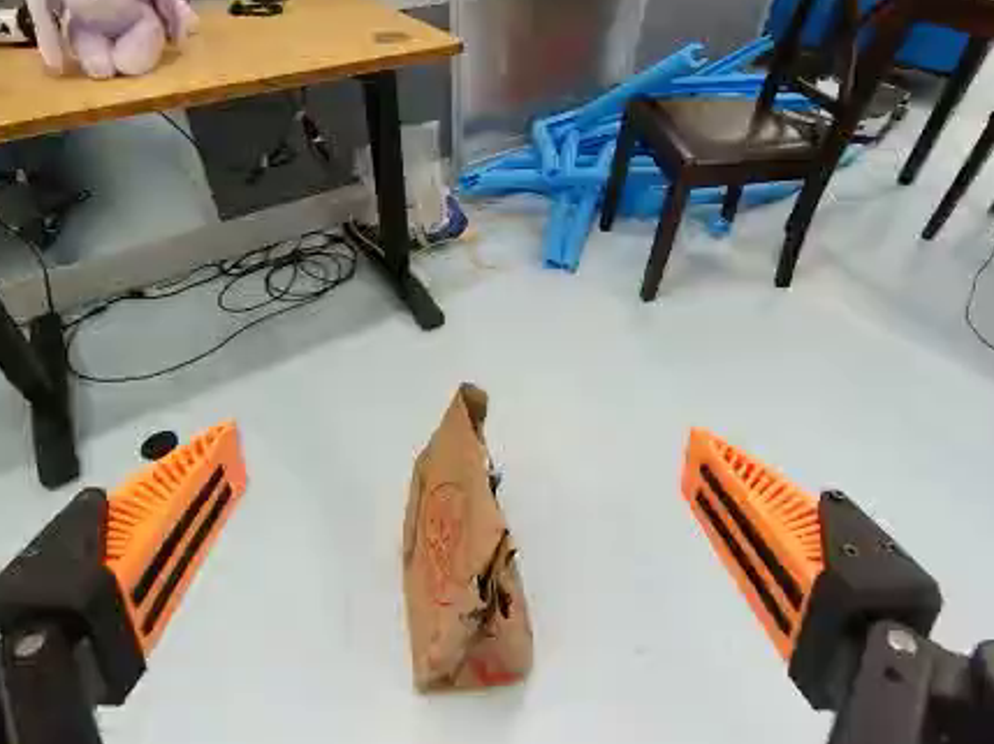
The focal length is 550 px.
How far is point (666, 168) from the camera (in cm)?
139.8
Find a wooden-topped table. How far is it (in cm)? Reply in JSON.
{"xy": [267, 52], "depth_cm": 99.2}
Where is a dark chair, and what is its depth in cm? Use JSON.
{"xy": [749, 135], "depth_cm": 143.2}
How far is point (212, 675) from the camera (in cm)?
86.5
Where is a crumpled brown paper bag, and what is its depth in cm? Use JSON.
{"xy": [469, 564], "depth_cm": 76.8}
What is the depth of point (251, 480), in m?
1.128
